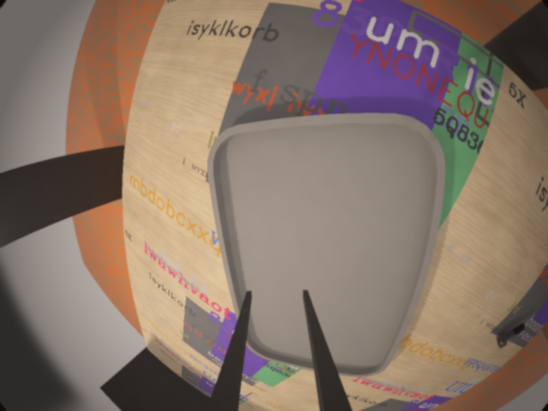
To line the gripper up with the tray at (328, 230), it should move 1.7 inches to the right and 0.1 inches up.
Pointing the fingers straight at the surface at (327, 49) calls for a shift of 1.6 inches to the right and 6.0 inches up.
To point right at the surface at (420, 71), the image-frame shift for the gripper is up.
